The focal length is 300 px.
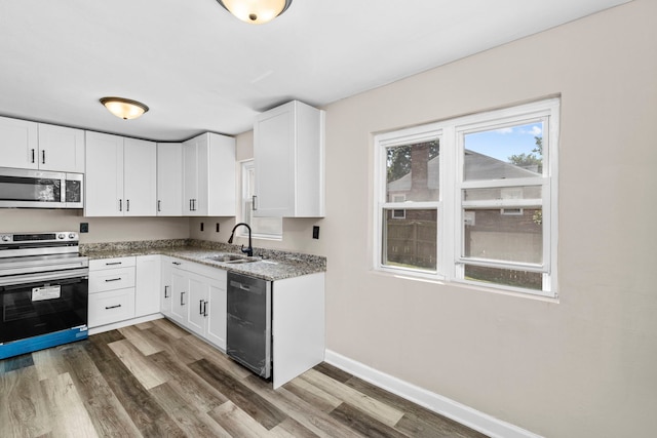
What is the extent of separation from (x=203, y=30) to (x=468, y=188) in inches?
72.7

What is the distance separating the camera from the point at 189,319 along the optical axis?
3.29 meters

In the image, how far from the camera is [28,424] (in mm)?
1915

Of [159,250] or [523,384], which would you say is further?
[159,250]

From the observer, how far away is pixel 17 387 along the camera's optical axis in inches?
90.5

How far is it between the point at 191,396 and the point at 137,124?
2841 millimetres

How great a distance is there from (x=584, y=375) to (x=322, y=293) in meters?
1.80

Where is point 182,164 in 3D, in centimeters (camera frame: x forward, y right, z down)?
(408, -197, -73)

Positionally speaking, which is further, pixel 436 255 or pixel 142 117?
pixel 142 117

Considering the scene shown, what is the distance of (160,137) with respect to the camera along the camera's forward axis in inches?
156

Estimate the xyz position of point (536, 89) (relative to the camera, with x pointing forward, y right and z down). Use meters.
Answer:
(1.71, 1.17, -0.73)

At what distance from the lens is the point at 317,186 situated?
2734 mm

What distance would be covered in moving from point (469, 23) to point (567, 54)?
546 mm

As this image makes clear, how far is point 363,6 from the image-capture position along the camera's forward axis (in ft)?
4.84

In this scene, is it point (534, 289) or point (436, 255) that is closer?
point (534, 289)

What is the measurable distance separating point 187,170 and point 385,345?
3240mm

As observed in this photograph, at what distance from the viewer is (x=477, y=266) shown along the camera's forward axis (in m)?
2.00

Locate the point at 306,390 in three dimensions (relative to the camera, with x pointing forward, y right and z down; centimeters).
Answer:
(230, -17, 130)

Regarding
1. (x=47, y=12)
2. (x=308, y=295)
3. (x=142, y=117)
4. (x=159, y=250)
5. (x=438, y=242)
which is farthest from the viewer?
(x=159, y=250)

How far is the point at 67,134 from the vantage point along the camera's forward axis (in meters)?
3.35

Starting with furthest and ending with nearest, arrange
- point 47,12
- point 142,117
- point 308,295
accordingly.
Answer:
point 142,117
point 308,295
point 47,12

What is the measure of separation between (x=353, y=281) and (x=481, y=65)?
179cm

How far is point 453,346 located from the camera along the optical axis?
200 centimetres
